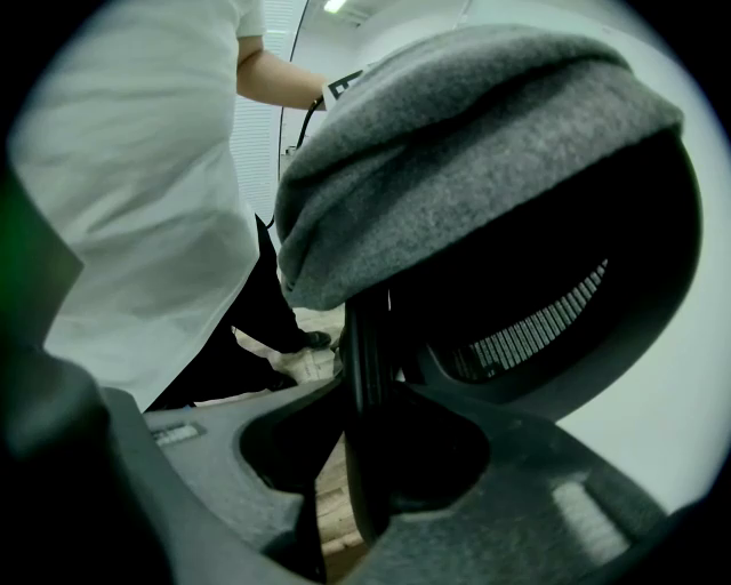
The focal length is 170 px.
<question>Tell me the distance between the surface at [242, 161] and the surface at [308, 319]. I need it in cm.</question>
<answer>121.1 cm</answer>
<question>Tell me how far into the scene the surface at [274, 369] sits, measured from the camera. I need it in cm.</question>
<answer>98.2 cm</answer>
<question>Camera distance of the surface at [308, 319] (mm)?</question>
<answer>1266 mm</answer>
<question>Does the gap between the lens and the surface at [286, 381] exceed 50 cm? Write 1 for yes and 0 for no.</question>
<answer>1</answer>
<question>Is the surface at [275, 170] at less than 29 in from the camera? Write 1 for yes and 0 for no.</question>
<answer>0</answer>
